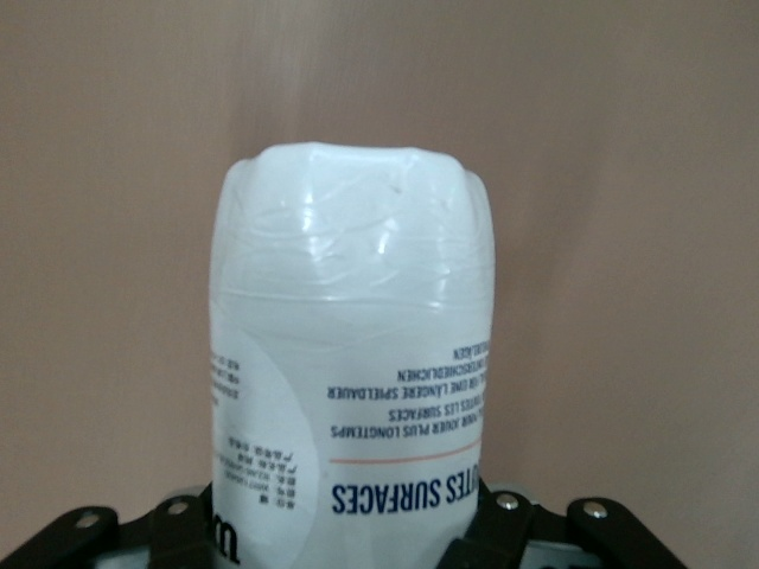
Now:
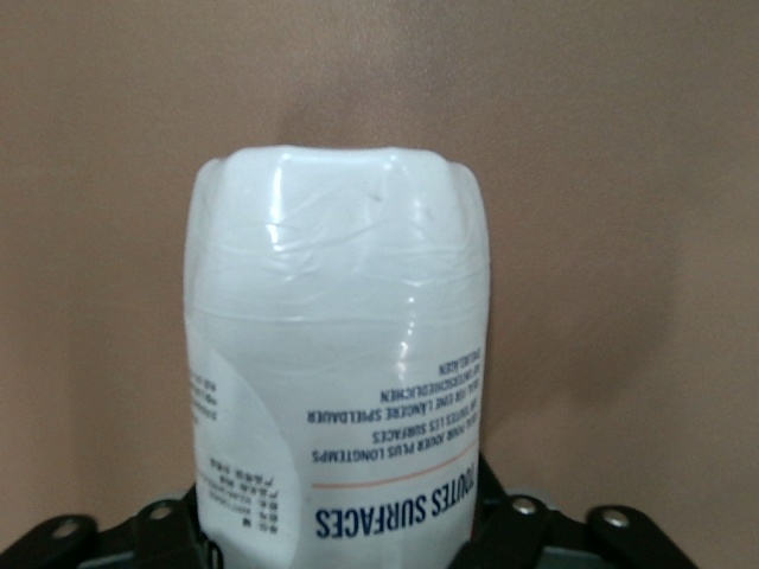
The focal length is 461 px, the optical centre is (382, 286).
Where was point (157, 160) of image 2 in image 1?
[148, 433]
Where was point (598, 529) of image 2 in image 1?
on the gripper
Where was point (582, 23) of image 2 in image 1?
hidden
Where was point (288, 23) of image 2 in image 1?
hidden
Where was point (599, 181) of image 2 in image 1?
hidden
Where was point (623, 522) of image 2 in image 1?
on the gripper
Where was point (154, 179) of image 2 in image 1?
[145, 446]
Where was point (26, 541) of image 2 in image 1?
on the gripper
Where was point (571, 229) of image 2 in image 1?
hidden
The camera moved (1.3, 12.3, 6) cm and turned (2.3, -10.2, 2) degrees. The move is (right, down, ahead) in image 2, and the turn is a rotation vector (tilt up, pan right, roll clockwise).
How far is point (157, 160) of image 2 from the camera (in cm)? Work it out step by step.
Same point in image 1: (148, 433)
Lens distortion: small
Without the rotation = (148, 433) rotated by (-2.3, 10.2, -2) degrees = (246, 449)
Parallax in y = 449 − 160 = 289 px
Pixels from centre = 449 − 286 = 163 px
Depth = (focal length × move down − pixels from centre × move ahead) ÷ parallax = (461 × 12.3 − 163 × 6) ÷ 289 = (5670.3 − 978) ÷ 289 = 4692.3 ÷ 289 = 16.2 cm
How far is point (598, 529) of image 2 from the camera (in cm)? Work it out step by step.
Same point in image 1: it moves with the camera, so can't triangulate
Estimated depth ≈ 9.9 cm
